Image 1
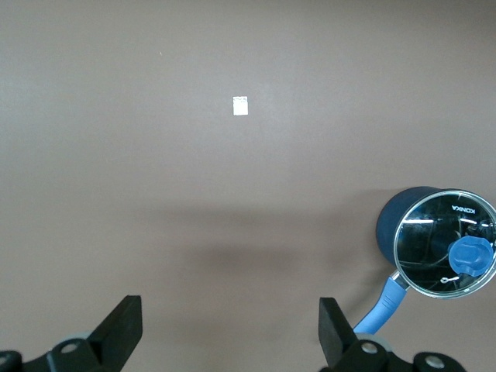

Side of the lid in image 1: right.
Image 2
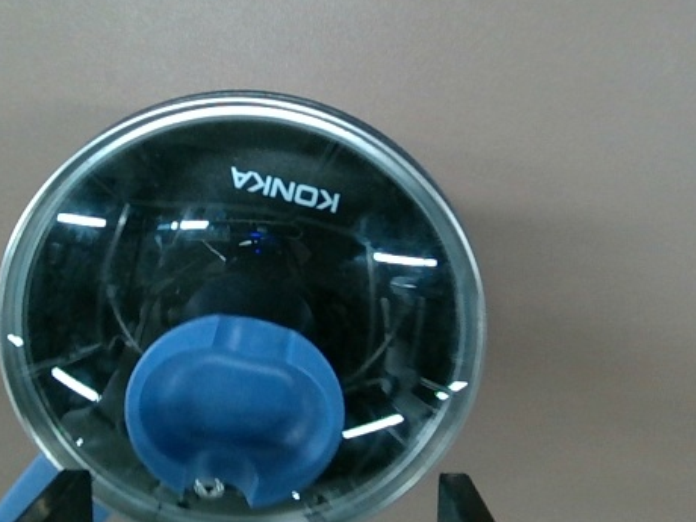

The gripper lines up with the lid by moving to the left.
